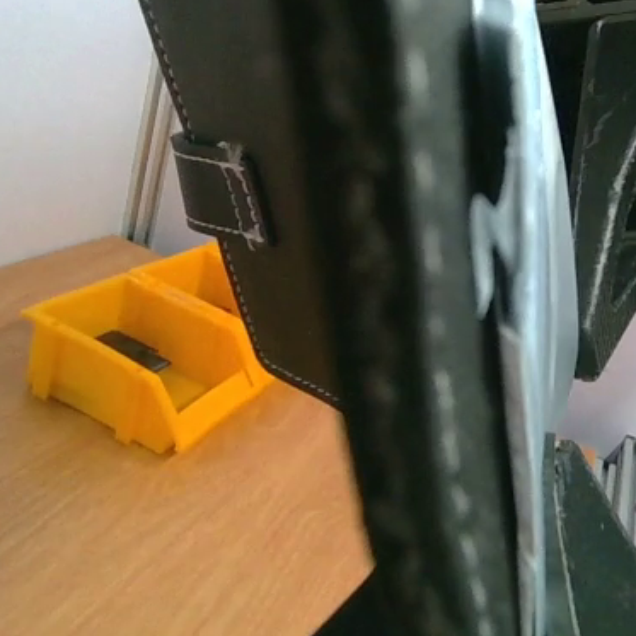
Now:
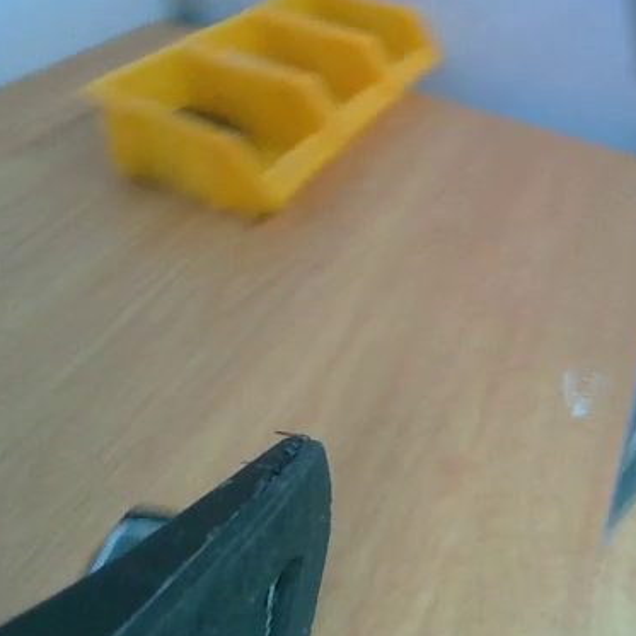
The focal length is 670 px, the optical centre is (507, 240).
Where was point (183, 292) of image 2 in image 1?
[64, 530]
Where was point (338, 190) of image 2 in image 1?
[246, 431]
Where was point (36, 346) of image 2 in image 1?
out of view
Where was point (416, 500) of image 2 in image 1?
out of view
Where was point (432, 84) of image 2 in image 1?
hidden
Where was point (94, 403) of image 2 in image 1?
out of view
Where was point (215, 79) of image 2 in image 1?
[153, 310]
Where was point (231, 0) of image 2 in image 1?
[185, 228]
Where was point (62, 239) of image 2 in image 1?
out of view
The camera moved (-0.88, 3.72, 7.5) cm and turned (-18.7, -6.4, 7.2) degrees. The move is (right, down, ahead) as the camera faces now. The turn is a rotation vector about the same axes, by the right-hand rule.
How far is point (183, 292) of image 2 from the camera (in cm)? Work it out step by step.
Match in image 1: (64, 530)
Lens distortion: too large to triangulate
Depth by eye ≈ 48.0 cm
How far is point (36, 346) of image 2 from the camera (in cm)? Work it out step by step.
Match in image 1: out of view, so can't triangulate
Depth by eye ≈ 42.2 cm
